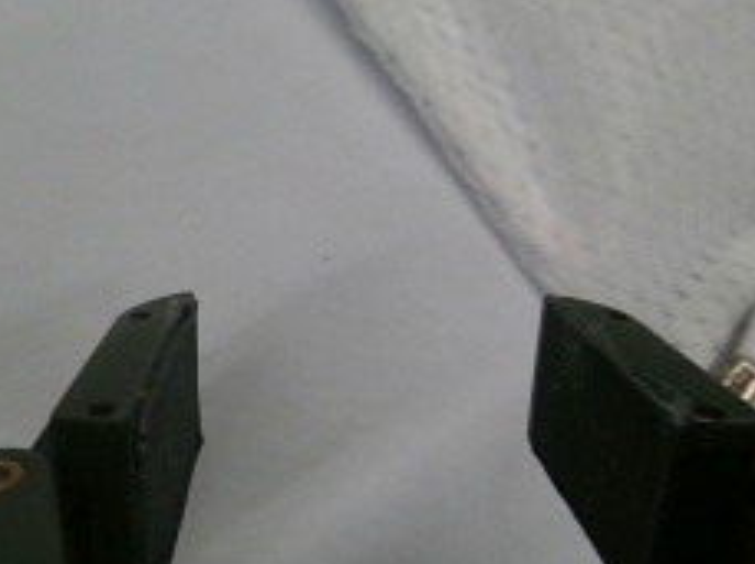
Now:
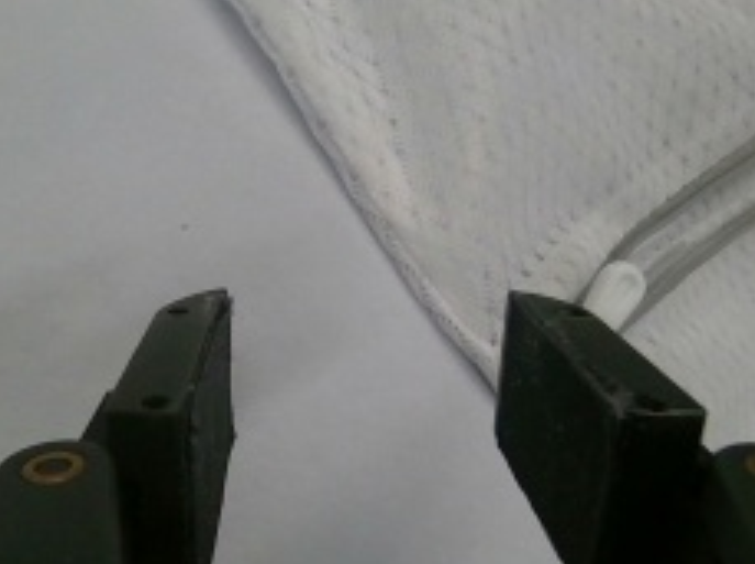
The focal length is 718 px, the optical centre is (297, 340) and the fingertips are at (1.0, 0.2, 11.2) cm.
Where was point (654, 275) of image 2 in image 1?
out of view
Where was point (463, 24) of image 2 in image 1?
[603, 43]
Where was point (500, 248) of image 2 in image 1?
[653, 269]
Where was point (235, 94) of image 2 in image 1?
[372, 129]
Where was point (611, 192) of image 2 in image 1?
out of view
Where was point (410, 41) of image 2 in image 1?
[547, 64]
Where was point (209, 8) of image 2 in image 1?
[344, 49]
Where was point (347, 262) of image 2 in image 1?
[488, 288]
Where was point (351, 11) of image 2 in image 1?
[484, 39]
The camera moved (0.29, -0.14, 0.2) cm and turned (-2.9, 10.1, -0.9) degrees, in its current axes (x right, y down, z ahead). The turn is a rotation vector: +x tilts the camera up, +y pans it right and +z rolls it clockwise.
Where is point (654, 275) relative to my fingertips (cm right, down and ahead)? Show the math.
In image 1: out of view, so can't triangulate
Estimated depth ≈ 18.6 cm
Right of the camera = (x - centre x) * depth / focal length = (654 - 297) * 18.6 / 718 = 9.2 cm
Down from the camera = (y - centre y) * depth / focal length = (275 - 340) * 18.6 / 718 = -1.7 cm
From the fingertips = (right, down, depth) - fingertips = (9.2, -1.7, 18.6) - (1.0, 0.2, 11.2) = (8.2, -1.9, 7.4) cm
Between the fingers? no
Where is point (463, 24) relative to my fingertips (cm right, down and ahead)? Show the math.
In image 1: (603, 43)
Lens distortion: small
Corrected for the turn = (603, 43) rotated by (2.9, -10.1, 0.9) degrees = (472, 22)
Shift in x = 472 - 463 = 9 px, too small to triangulate
Estimated depth ≈ 17.8 cm
Right of the camera = (x - centre x) * depth / focal length = (463 - 297) * 17.8 / 718 = 4.1 cm
Down from the camera = (y - centre y) * depth / focal length = (24 - 340) * 17.8 / 718 = -7.8 cm
From the fingertips = (right, down, depth) - fingertips = (4.1, -7.8, 17.8) - (1.0, 0.2, 11.2) = (3.1, -8.0, 6.6) cm
Between the fingers? no
